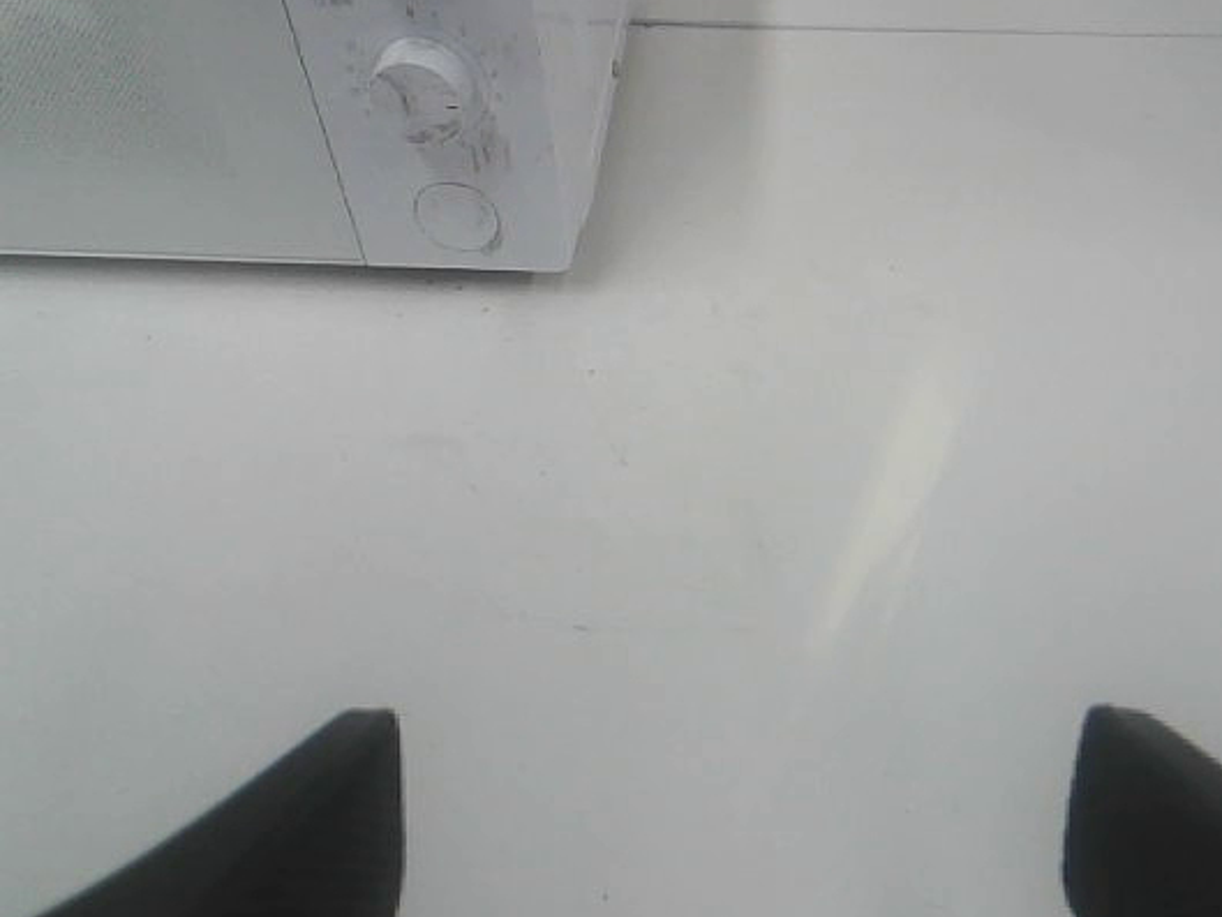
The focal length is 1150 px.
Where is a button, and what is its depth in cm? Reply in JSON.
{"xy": [453, 213], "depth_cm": 49.4}
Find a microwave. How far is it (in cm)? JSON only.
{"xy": [243, 121], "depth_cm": 46.5}
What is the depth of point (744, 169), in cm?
59.5
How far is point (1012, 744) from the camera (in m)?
0.385
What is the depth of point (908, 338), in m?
0.514
